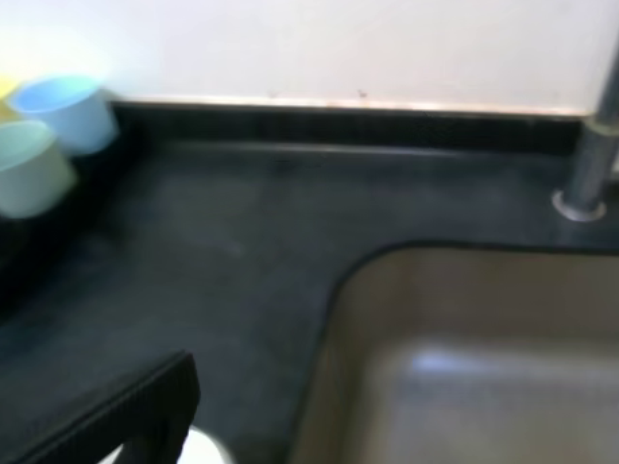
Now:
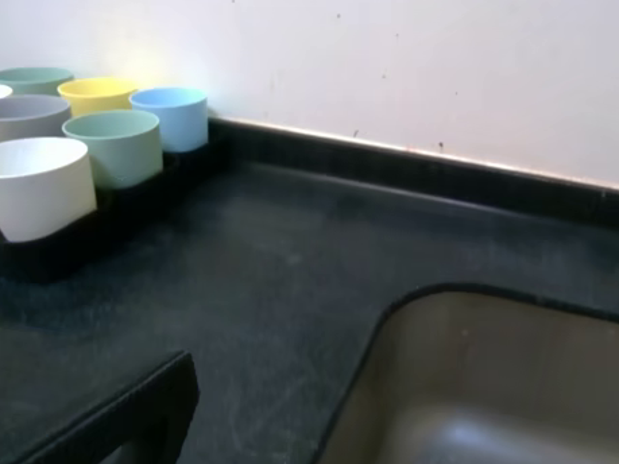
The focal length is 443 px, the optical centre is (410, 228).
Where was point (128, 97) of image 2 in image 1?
[7, 103]
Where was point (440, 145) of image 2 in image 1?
[361, 94]
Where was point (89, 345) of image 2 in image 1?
[53, 385]
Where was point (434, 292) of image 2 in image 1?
[378, 256]
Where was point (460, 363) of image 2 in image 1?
[416, 308]
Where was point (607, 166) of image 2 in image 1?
[531, 93]
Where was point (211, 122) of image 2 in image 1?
[115, 106]
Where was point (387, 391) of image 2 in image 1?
[352, 351]
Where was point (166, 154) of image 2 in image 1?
[74, 160]
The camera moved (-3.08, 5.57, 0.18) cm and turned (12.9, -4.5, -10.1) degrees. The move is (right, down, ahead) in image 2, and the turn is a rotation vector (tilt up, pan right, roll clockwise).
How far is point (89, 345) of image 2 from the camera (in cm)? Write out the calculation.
Match in image 1: (53, 385)
Lens distortion: small
Corrected for the turn = (53, 385) rotated by (-12.9, 4.5, 10.1) degrees = (47, 426)
Disparity in y = 426 − 345 = 81 px
Pixels from centre = 426 − 228 = 198 px
Depth = (focal length × move down − pixels from centre × move ahead) / disparity = (443 × 5.57 − 198 × 0.18) / 81 = (2467.51 − 35.64) / 81 = 2431.87 / 81 = 30.0 cm
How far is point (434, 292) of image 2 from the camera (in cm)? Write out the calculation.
Match in image 1: (378, 256)
Lens distortion: small
Corrected for the turn = (378, 256) rotated by (-12.9, 4.5, 10.1) degrees = (399, 355)
Disparity in y = 355 − 292 = 63 px
Pixels from centre = 355 − 228 = 127 px
Depth = (focal length × move down − pixels from centre × move ahead) / disparity = (443 × 5.57 − 127 × 0.18) / 63 = (2467.51 − 22.86) / 63 = 2444.65 / 63 = 38.8 cm
